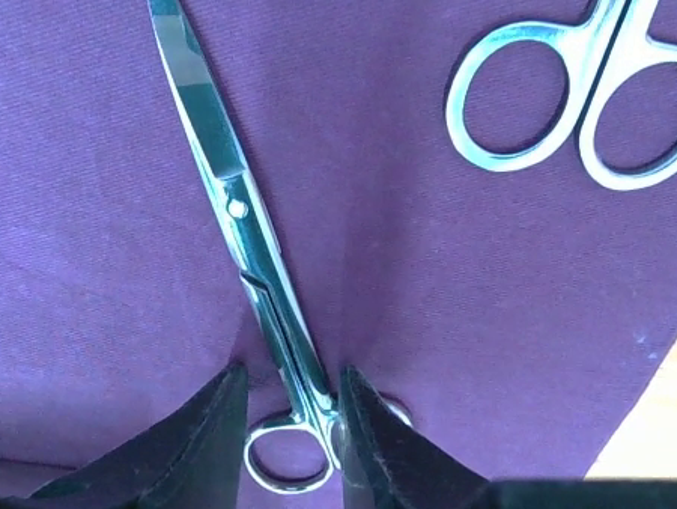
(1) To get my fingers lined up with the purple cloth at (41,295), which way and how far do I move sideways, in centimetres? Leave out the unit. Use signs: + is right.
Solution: -5.7
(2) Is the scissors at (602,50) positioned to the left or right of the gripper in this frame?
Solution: right
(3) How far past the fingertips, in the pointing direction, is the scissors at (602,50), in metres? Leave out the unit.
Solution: 0.025
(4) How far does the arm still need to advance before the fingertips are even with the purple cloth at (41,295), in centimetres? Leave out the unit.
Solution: 0.6
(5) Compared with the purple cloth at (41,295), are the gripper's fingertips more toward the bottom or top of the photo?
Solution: bottom
